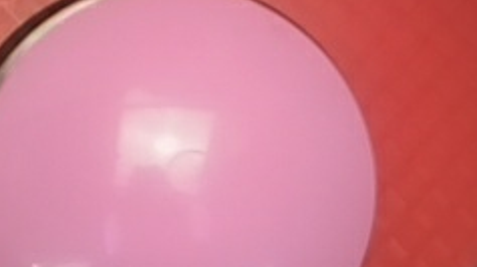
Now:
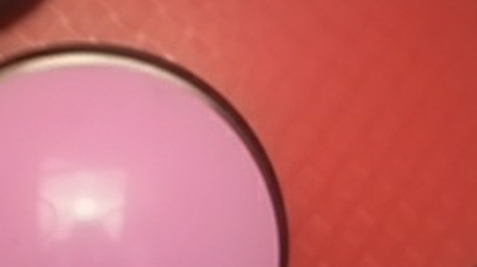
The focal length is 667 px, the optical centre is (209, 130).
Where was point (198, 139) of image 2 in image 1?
[304, 85]
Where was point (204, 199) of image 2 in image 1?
[304, 148]
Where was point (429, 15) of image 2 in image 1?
out of view
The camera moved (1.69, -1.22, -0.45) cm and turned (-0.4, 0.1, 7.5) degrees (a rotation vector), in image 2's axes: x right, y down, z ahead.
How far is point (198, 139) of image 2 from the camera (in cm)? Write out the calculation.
In image 1: (304, 85)
Lens distortion: small
Corrected for the turn = (304, 85) rotated by (0.4, -0.1, -7.5) degrees = (296, 68)
Shift in x = 296 - 198 = 98 px
Pixels from centre = 296 - 209 = 87 px
Depth = (focal length × move right - pixels from centre × move ahead) / shift = (667 × 1.69 - 87 × (-0.45)) / 98 = (1127.23 - (-39.15)) / 98 = 1166.38 / 98 = 11.9 cm
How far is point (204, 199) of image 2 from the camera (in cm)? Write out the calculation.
In image 1: (304, 148)
Lens distortion: small
Corrected for the turn = (304, 148) rotated by (0.4, -0.1, -7.5) degrees = (304, 131)
Shift in x = 304 - 204 = 100 px
Pixels from centre = 304 - 209 = 95 px
Depth = (focal length × move right - pixels from centre × move ahead) / shift = (667 × 1.69 - 95 × (-0.45)) / 100 = (1127.23 - (-42.75)) / 100 = 1169.98 / 100 = 11.7 cm
